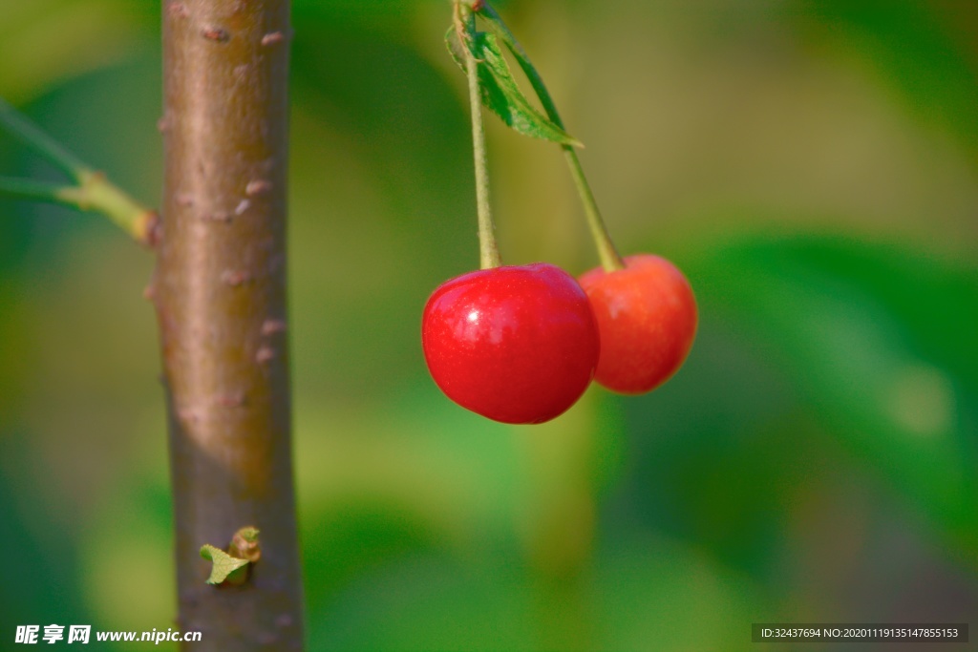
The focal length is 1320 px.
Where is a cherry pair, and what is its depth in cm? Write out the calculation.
Position in the image: (557, 334)
Edge pixels: (425, 354), (695, 315)
Apparent span = √((695 − 425)² + (354 − 315)²) = 273 px
Physical span ≈ 3.3 cm
Distance from the camera = focal length × physical span ÷ apparent span = 1320 × 3.3 ÷ 273 = 16.0 cm
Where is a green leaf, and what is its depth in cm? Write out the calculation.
Position in the image: (504, 89)
Edge pixels: (450, 28), (573, 146)
Apparent span = √((573 − 450)² + (146 − 28)²) = 170 px
Physical span ≈ 2.0 cm
Distance from the camera = focal length × physical span ÷ apparent span = 1320 × 2.0 ÷ 170 = 15.5 cm
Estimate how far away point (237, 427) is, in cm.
17.3
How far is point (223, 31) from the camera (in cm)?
16.3
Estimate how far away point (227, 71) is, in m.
0.165
